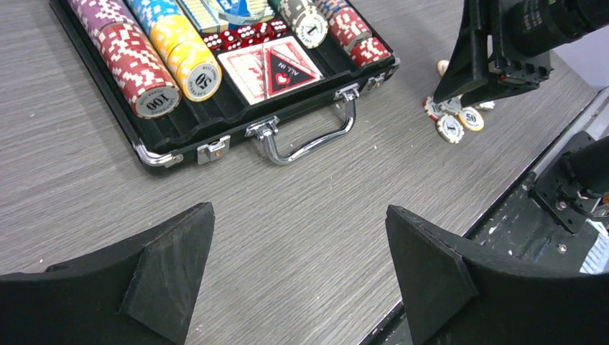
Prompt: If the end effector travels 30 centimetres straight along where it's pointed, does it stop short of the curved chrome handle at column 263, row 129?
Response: No.

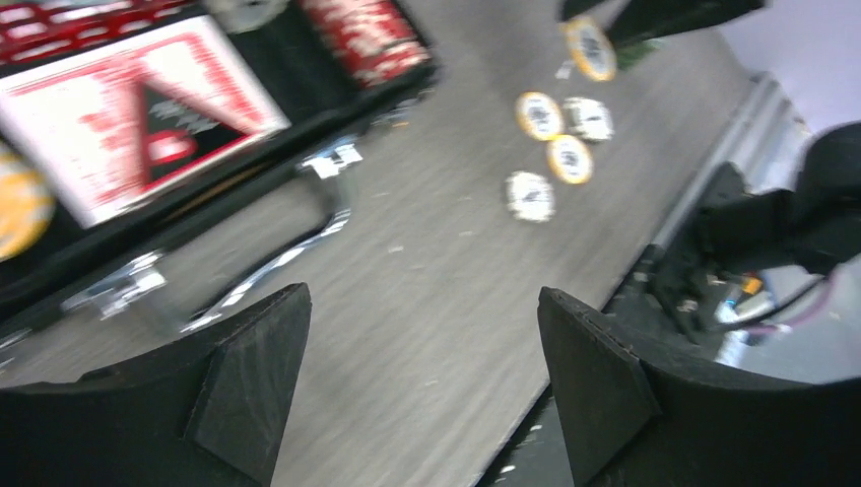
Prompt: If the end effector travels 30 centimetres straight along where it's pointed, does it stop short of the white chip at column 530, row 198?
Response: No.

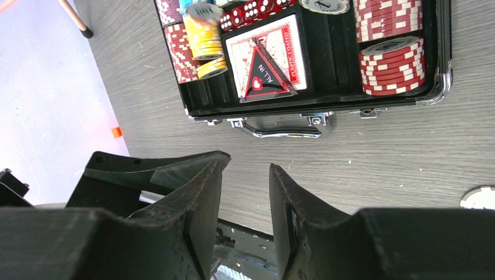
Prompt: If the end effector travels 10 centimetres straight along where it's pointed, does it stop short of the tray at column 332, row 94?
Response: No.

